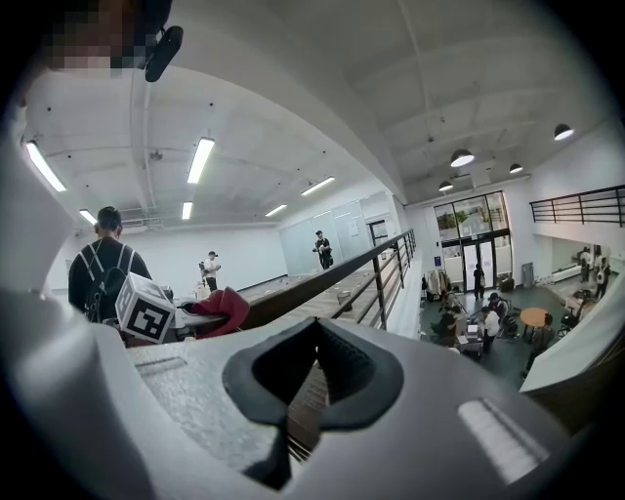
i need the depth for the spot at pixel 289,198 The distance from the camera to the spot at pixel 289,198 is 618 centimeters.
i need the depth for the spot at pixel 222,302 The distance from the camera to the spot at pixel 222,302 is 26 centimeters.
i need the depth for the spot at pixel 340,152 The distance from the camera to the spot at pixel 340,152 is 371 centimeters.
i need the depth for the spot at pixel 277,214 The distance from the camera to the spot at pixel 277,214 is 660 centimeters.
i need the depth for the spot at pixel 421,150 The distance from the camera to the spot at pixel 421,150 is 358 centimeters.
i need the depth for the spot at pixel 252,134 The distance from the camera to the spot at pixel 252,134 is 240 centimeters.
